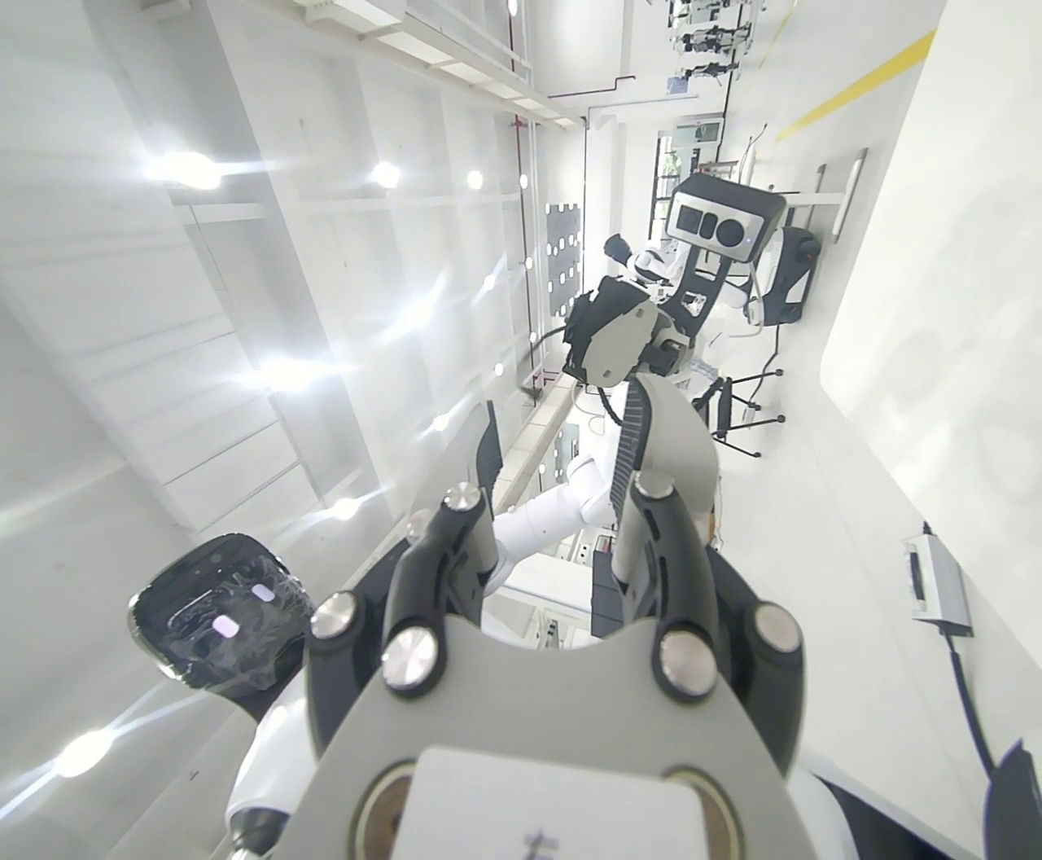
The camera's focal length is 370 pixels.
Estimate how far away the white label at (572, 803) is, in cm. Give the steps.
Physical size ≈ 4.2 cm
Opposite edges: (407, 803), (699, 803)
Apparent size = 699 - 407 = 292 px
Depth = focal length × physical size / apparent size = 370 × 4.2 / 292 = 5.3 cm
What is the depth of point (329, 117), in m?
4.009
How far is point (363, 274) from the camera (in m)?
4.426
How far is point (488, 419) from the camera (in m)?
0.145
